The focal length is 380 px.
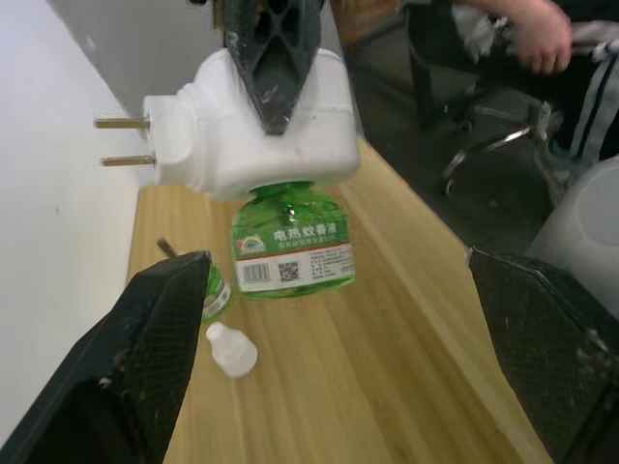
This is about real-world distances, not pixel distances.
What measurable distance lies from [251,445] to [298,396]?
0.125ft

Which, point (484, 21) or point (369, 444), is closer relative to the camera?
point (369, 444)

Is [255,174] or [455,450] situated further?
[455,450]

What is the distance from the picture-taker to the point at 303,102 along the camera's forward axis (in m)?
0.11

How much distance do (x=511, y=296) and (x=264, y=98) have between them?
7.8 cm

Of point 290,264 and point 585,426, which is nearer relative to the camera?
point 585,426

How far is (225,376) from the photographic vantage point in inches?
10.26

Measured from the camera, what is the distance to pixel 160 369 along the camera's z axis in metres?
0.07

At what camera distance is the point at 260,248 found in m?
0.11

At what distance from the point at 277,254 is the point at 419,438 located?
0.502 feet

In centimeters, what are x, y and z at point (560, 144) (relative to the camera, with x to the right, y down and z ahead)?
(57.7, -20.3, 87.2)

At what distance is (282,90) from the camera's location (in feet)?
0.35

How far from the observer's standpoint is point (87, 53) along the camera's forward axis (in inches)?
20.81

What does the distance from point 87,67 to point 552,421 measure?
633 millimetres

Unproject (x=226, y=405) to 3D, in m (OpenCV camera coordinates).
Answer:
(-0.054, 0.112, 0.246)

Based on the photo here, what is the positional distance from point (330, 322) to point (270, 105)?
0.630 ft

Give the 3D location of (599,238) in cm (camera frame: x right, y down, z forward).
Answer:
(20.3, 0.4, 26.6)

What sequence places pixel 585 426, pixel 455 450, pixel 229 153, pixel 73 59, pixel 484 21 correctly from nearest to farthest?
pixel 585 426 → pixel 229 153 → pixel 455 450 → pixel 73 59 → pixel 484 21

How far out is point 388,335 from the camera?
0.813 ft

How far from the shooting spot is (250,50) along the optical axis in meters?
0.10

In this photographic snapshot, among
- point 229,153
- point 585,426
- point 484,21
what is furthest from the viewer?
point 484,21

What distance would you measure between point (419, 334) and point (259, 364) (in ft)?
0.35

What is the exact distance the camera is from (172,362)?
7.1 centimetres
